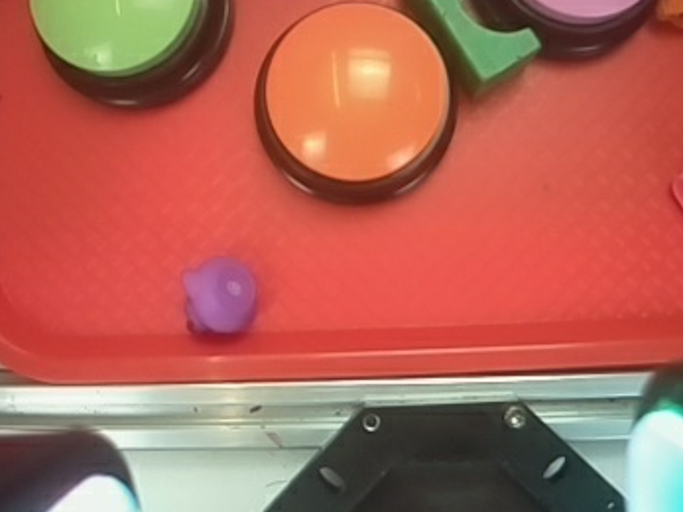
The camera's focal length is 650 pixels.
> What distance separates the toy at (219,294) from the camera? I need it in millimeters. Roughly is fine.
270
> What distance separates point (518,310) from the camera? I need it in millimeters. Roughly is fine.
286
> What distance separates point (516,260) from the camera? I need it in millimeters. Roughly is fine.
287
> What distance separates point (117,373) from the camera? I need it in millimeters. Roughly is fine.
278
